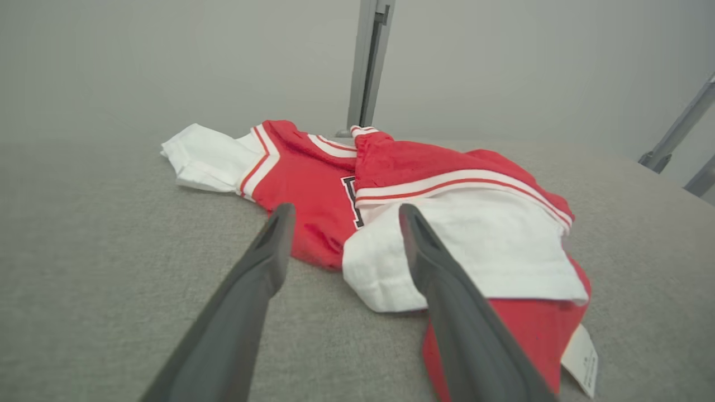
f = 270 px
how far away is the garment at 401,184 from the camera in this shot The camera is 221 mm from the garment at 401,184.
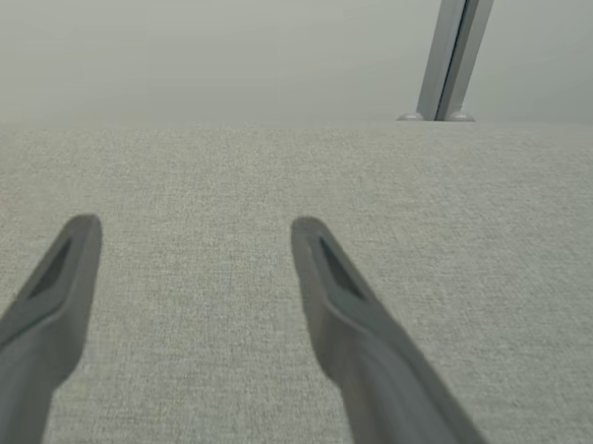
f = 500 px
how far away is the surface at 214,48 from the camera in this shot The camera is 644 mm from the surface at 214,48.
